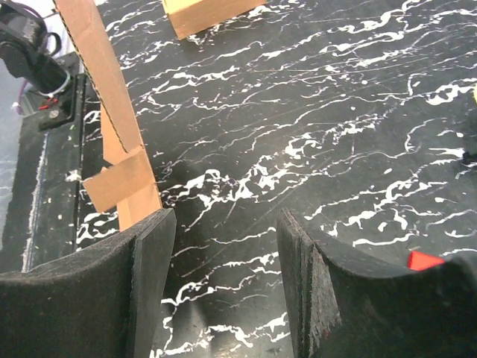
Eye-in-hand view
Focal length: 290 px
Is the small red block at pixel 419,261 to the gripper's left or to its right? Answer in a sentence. Relative to the end effector, the small red block at pixel 419,261 falls on the right.
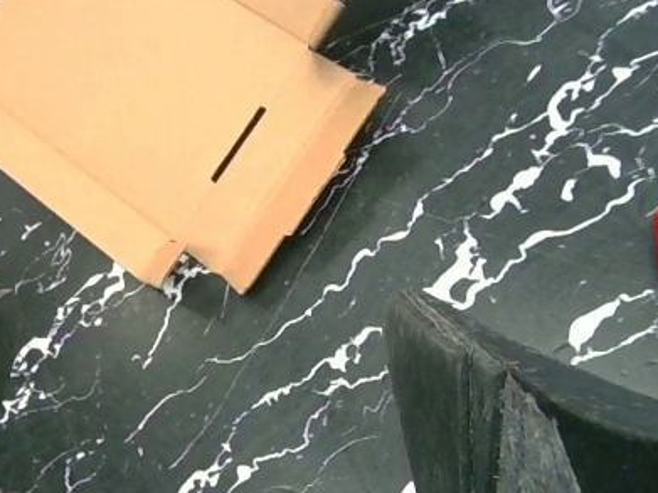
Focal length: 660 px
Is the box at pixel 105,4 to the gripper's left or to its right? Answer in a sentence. Relative to the end effector, the box at pixel 105,4 falls on the left.
